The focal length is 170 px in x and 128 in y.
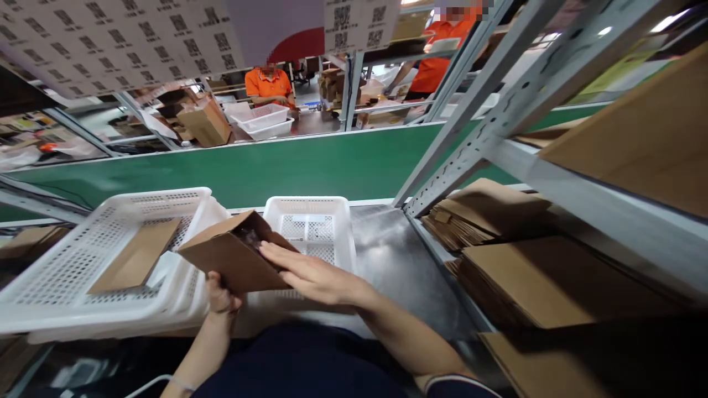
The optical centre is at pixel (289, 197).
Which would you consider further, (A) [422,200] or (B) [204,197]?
(A) [422,200]

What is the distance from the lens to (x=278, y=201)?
28.77 inches

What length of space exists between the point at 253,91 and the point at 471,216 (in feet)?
6.300

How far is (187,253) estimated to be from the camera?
11.35 inches

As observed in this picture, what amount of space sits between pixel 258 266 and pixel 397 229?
2.262 ft

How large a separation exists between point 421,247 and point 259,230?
2.210ft

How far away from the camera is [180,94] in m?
1.892

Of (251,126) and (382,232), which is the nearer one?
(382,232)

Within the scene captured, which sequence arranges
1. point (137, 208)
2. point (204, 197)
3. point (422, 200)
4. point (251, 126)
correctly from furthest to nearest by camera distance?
point (251, 126), point (422, 200), point (137, 208), point (204, 197)

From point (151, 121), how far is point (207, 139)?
0.421 meters

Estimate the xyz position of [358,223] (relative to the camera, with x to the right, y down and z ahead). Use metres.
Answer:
(0.305, 0.152, 0.774)

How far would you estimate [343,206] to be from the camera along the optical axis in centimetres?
64.1

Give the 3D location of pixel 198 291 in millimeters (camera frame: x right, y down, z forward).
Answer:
(-193, 261, 365)

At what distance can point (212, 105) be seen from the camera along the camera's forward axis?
134.6 centimetres

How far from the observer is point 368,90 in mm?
1878

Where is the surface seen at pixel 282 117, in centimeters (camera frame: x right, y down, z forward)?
(-6.0, -81.1, 134.0)

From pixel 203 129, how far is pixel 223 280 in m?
1.414

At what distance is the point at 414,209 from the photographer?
710 mm

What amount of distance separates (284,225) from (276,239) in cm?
41.3

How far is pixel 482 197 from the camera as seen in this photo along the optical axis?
1.689ft

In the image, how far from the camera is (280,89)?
5.150 feet

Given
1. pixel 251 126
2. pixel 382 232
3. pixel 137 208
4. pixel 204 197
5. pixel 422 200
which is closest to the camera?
pixel 204 197
